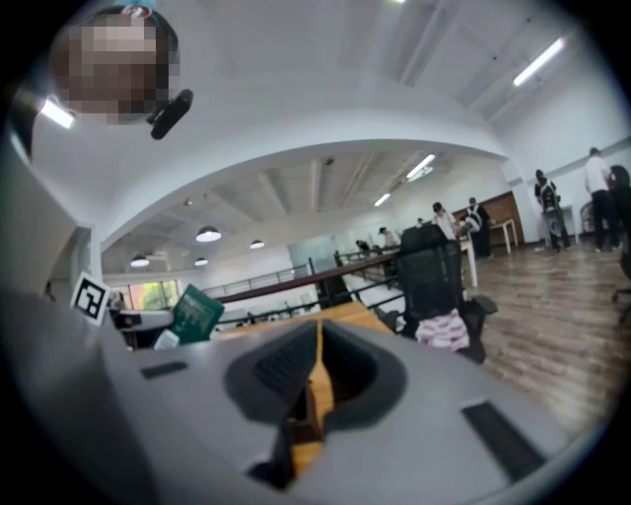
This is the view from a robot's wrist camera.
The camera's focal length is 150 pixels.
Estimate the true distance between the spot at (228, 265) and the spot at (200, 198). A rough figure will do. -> 3.7 m
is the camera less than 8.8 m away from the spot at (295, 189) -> yes
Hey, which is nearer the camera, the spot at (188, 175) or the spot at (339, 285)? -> the spot at (188, 175)
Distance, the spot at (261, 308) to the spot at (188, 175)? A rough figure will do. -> 5.7 m
